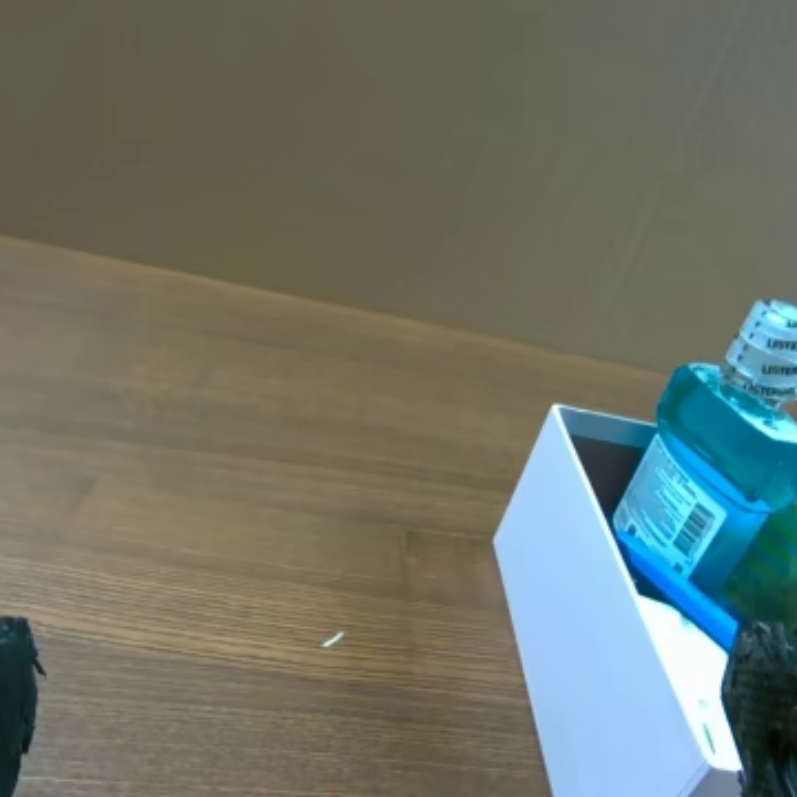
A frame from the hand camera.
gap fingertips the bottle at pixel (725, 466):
0.255 metres
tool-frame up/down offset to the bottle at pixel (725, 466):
down: 0.087 metres
